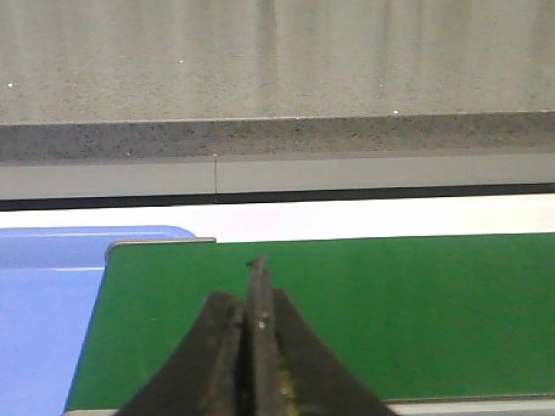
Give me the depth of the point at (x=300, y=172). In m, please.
Maybe 0.604 m.

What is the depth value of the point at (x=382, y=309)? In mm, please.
Roughly 375 mm.

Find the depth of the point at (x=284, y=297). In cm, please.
11.1 cm.

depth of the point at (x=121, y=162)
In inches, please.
I'd say 22.8 in.

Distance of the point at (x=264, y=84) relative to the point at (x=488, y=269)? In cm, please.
I get 33.9 cm.

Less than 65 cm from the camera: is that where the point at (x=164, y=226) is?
yes

